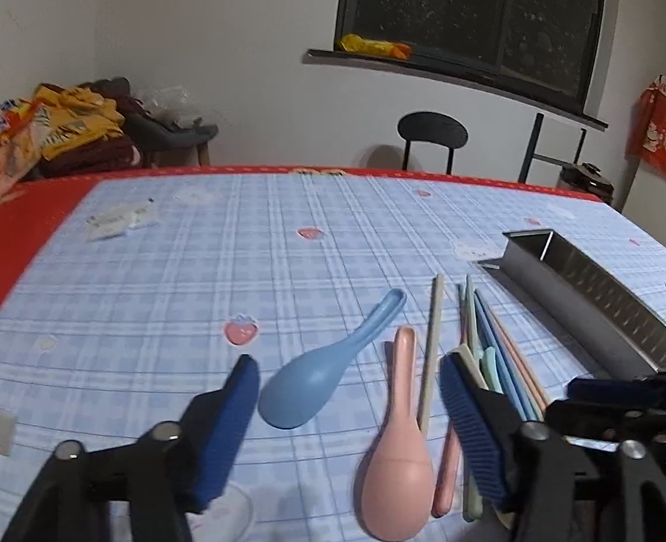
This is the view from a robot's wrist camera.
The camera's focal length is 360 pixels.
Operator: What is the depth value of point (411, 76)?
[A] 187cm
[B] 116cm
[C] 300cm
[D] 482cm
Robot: [B] 116cm
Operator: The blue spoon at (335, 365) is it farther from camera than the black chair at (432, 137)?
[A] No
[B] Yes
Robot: [A] No
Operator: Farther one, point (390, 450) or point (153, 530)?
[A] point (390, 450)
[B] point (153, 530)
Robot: [A] point (390, 450)
